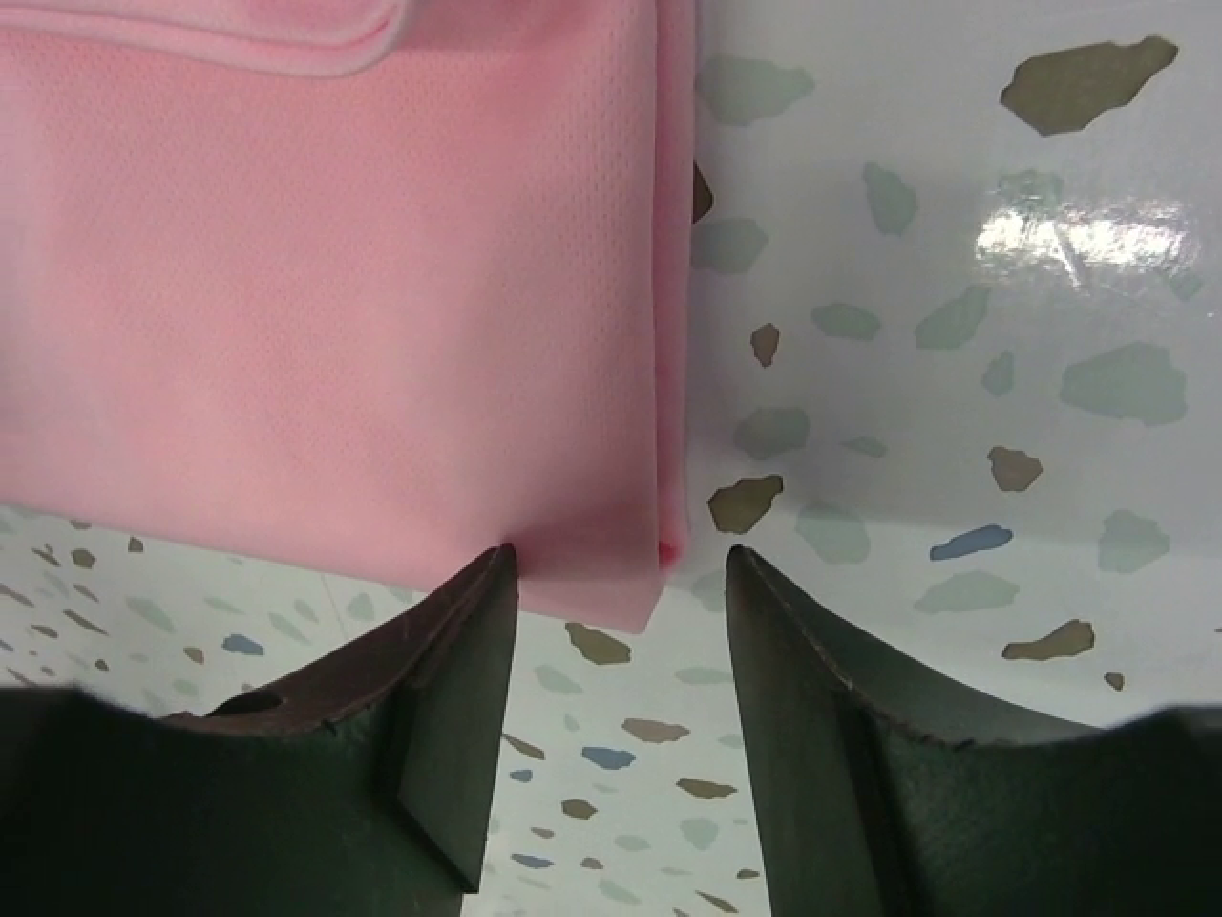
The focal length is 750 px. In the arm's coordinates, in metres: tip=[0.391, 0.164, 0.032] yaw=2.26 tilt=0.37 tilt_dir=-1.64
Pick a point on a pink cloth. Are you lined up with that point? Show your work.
Pink cloth: pixel (354, 323)
Going straight down, the gripper lands at: (622, 554)
Offset right in the image ≈ -0.050 m
Offset up in the image ≈ 0.044 m
Image right, in the arm's axes = (cos(yaw), sin(yaw)) = (cos(2.26), sin(2.26)) = (-0.636, 0.772)
Image up, in the arm's axes = (-sin(yaw), cos(yaw)) = (-0.772, -0.636)
Move = offset right × image right + offset up × image up = -0.050 × (-0.636, 0.772) + 0.044 × (-0.772, -0.636) = (-0.002, -0.067) m
New position = tip + move = (0.391, 0.164) + (-0.002, -0.067) = (0.389, 0.097) m
Length of the move = √((-0.002)² + (-0.067)²) = 0.067 m
Lined up (within 0.02 m)? 0.067 ≥ 0.02, so no
